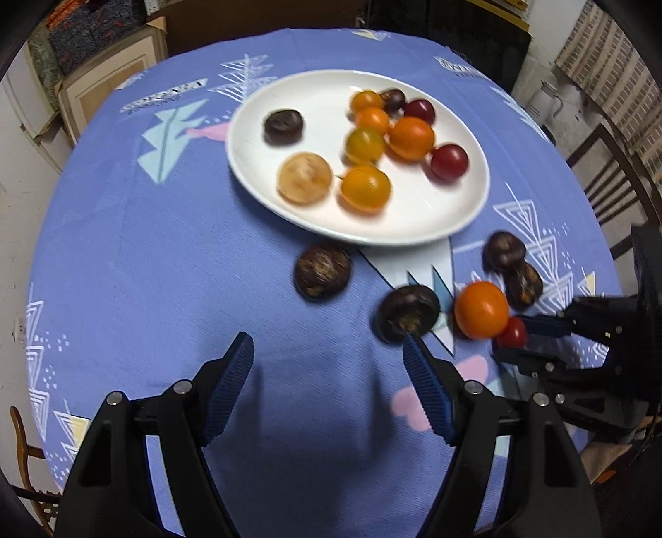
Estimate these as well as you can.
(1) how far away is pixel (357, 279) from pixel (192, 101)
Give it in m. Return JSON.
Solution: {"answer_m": 0.347}
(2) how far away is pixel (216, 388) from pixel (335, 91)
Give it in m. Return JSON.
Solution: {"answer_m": 0.324}
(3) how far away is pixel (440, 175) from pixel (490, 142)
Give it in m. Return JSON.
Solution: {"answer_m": 0.166}
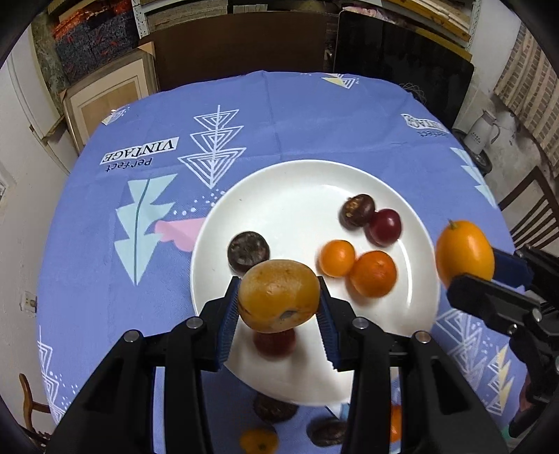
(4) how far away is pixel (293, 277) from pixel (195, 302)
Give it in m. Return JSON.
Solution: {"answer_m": 0.113}
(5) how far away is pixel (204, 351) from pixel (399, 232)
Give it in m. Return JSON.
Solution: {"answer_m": 0.214}
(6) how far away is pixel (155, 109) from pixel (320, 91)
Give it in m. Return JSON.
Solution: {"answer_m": 0.375}
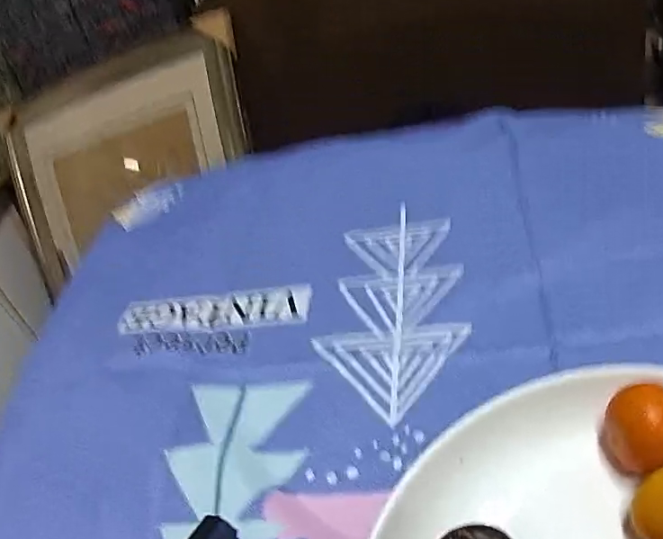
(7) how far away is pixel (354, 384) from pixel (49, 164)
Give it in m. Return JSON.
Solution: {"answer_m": 1.175}
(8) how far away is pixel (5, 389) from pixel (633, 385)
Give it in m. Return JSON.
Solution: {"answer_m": 1.423}
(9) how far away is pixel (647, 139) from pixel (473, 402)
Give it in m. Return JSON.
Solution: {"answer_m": 0.358}
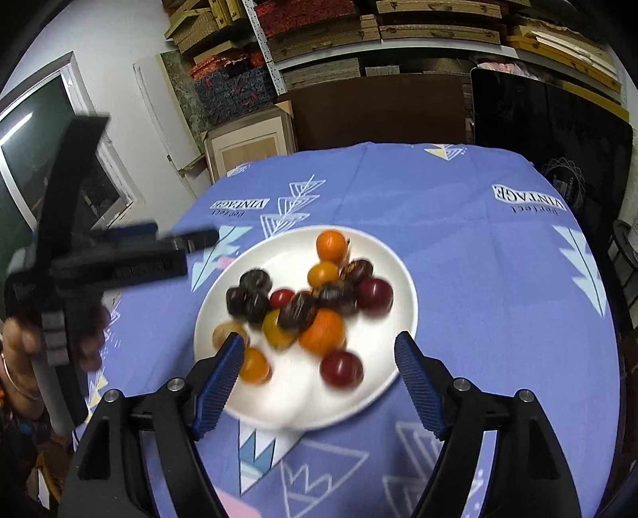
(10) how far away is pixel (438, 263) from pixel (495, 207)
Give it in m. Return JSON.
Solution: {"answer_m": 0.163}
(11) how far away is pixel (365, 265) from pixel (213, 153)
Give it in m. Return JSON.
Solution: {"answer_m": 1.446}
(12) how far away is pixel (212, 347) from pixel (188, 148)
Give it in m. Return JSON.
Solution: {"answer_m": 1.487}
